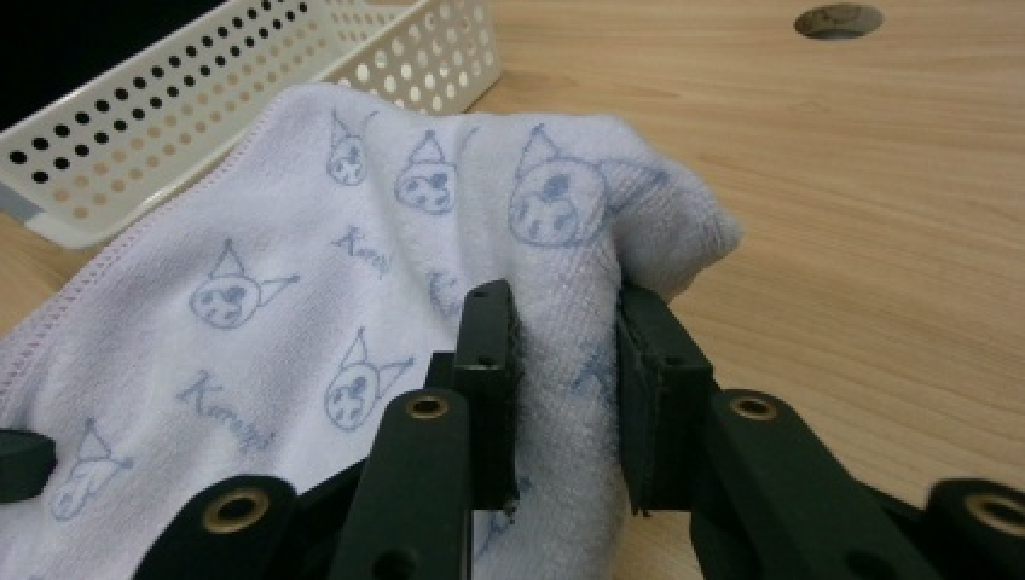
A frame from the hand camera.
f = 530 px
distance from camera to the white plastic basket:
14 inches.
